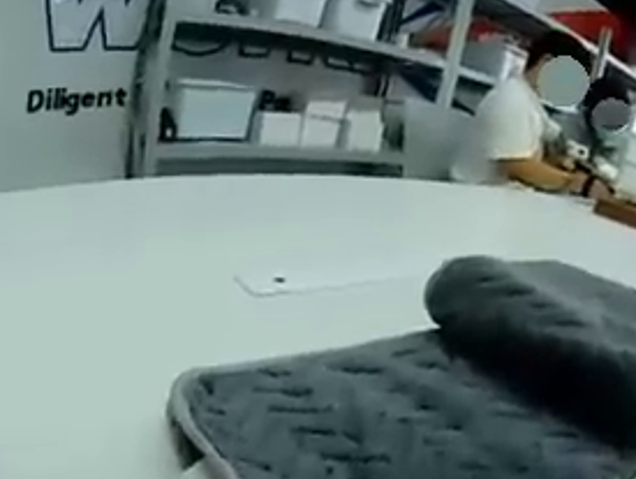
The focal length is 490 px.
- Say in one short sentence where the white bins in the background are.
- The white bins are on the metal shelves.
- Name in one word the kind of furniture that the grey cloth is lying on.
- table
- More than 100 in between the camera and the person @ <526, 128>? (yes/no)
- no
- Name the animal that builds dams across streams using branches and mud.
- a beaver
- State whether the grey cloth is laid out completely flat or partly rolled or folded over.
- partly rolled or folded over
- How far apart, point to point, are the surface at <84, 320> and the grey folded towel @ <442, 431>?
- roughly 10.3 in
